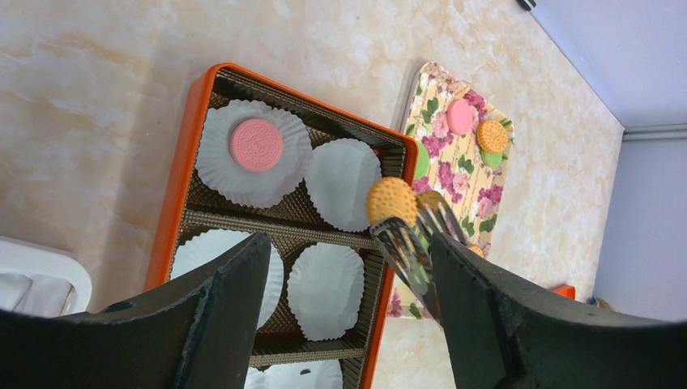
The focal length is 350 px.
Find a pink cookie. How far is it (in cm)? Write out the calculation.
Pixel: (256, 143)
Edges: (237, 126), (275, 164)
Size in pixels = sqrt((275 - 237)^2 + (164 - 126)^2) = 54 px
Physical size ≈ 4.4 cm
Distance from the camera = focal length * physical size / size in pixels = 350 * 4.4 / 54 = 28.5 cm
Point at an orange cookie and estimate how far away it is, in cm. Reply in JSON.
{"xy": [492, 135], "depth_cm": 47.7}
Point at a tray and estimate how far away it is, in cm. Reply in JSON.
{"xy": [198, 211], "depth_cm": 24.0}
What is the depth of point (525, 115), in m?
0.562
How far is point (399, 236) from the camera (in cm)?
27.0
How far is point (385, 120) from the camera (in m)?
0.391
